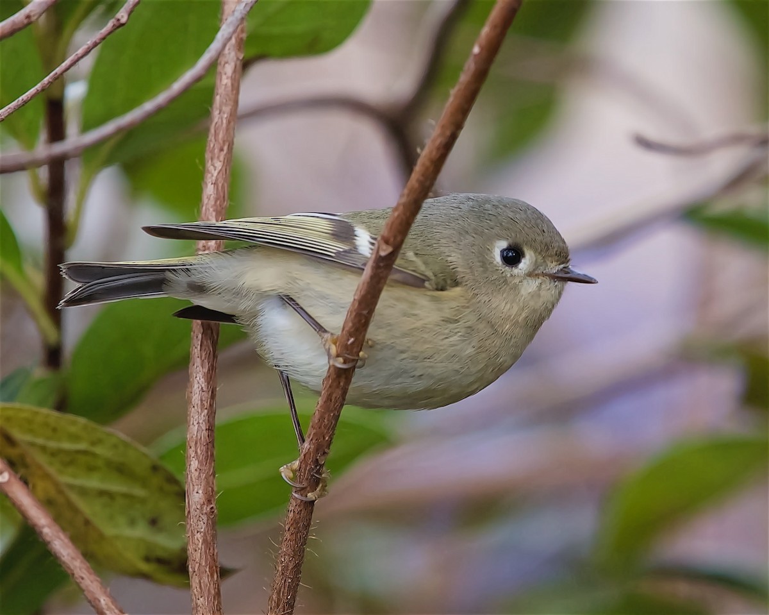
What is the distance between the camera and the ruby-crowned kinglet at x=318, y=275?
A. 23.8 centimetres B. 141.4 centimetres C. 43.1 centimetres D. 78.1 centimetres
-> A
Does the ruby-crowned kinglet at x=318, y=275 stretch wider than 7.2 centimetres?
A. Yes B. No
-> B
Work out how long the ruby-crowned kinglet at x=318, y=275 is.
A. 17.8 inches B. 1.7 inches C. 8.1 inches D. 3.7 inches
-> D
